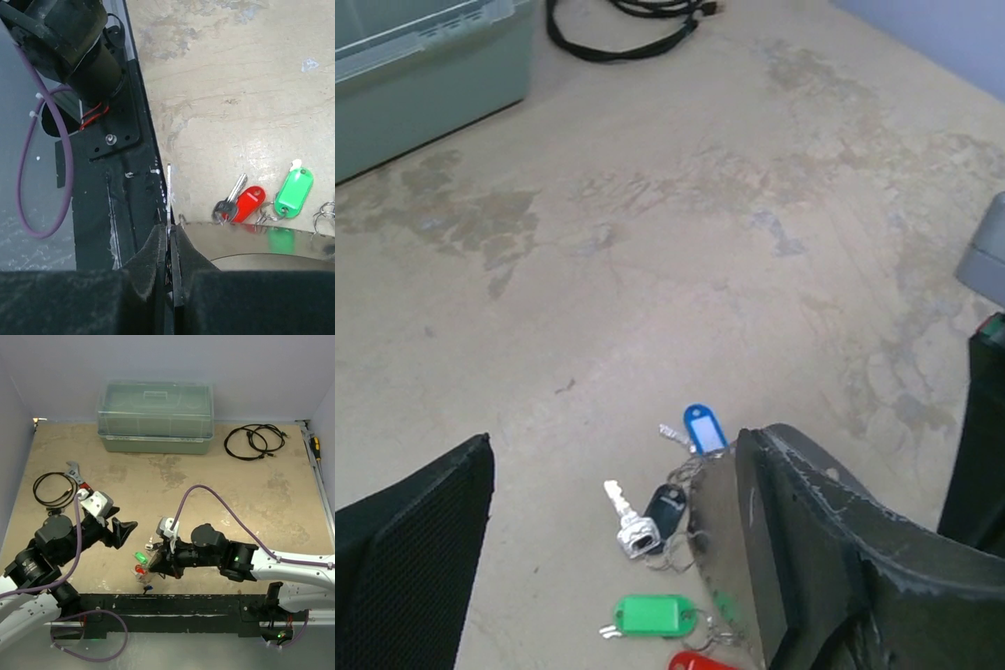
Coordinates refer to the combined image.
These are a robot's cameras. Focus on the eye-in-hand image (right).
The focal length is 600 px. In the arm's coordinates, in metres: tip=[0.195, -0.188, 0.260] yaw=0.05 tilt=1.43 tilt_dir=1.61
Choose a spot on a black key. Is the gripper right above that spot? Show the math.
Black key: at (665, 505)
Going straight down, the gripper lands at: (610, 610)
Offset right in the image ≈ 0.033 m
Offset up in the image ≈ 0.063 m
Image right, in the arm's axes = (cos(yaw), sin(yaw)) = (cos(0.05), sin(0.05)) = (0.999, 0.050)
Image up, in the arm's axes = (-sin(yaw), cos(yaw)) = (-0.050, 0.999)
Move = offset right * image right + offset up * image up = 0.033 * (0.999, 0.050) + 0.063 * (-0.050, 0.999) = (0.030, 0.065) m
New position = tip + move = (0.195, -0.188) + (0.030, 0.065) = (0.225, -0.123) m
Length of the move = sqrt(0.030^2 + 0.065^2) = 0.072 m
Lined up (within 0.02 m)? 0.072 >= 0.02, so no
